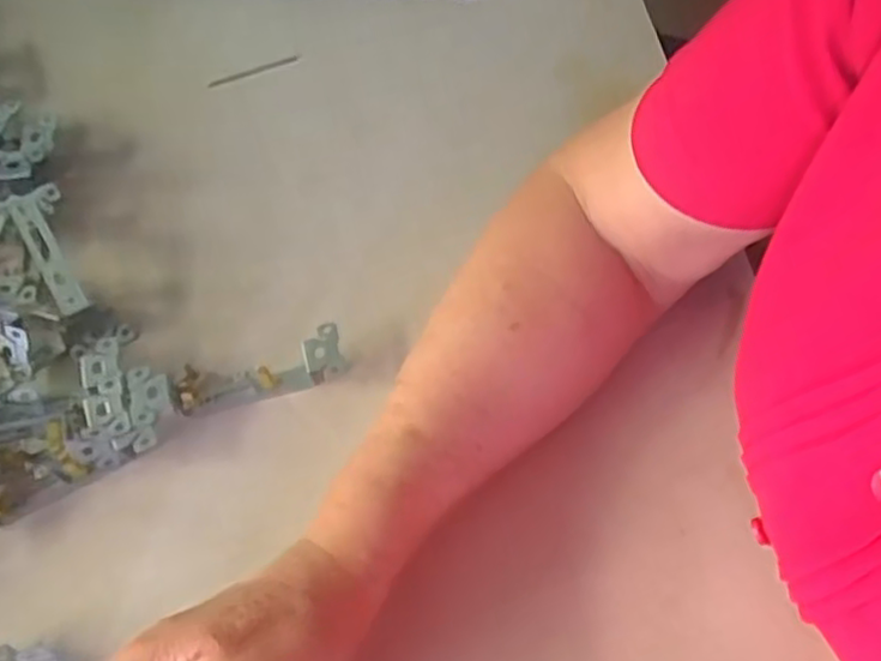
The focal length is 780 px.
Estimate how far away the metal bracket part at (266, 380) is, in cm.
41.4
